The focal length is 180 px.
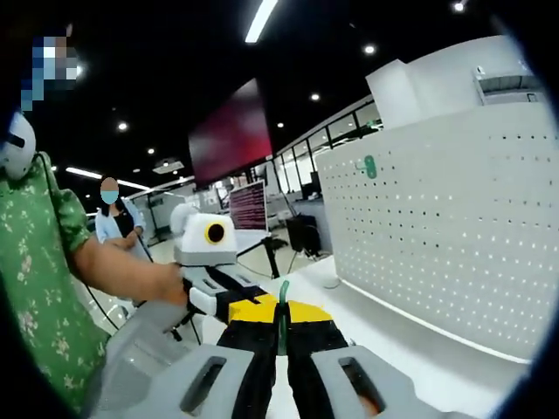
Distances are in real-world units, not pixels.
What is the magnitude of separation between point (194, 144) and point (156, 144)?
3328mm

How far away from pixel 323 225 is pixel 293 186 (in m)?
3.59

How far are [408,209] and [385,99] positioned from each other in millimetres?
2707

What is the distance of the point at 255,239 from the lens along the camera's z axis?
2.604 feet

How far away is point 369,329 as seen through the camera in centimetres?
30.0

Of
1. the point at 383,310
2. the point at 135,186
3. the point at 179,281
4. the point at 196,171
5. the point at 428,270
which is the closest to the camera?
the point at 179,281

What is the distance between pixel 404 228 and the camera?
0.28 meters

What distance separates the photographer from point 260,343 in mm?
62

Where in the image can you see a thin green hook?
(281,301)

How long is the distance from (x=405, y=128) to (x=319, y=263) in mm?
562

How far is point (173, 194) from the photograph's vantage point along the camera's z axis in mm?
4954

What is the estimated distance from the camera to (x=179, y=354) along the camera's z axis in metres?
0.26

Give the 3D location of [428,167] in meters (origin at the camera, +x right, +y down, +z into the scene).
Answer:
(0.215, -0.072, 0.202)

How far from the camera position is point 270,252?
0.96 m

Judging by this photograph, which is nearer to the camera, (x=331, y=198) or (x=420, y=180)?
(x=420, y=180)

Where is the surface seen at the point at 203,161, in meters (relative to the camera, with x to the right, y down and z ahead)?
(-0.412, -0.284, 0.879)

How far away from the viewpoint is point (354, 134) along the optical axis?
3.59 m

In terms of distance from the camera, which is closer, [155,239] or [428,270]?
[428,270]
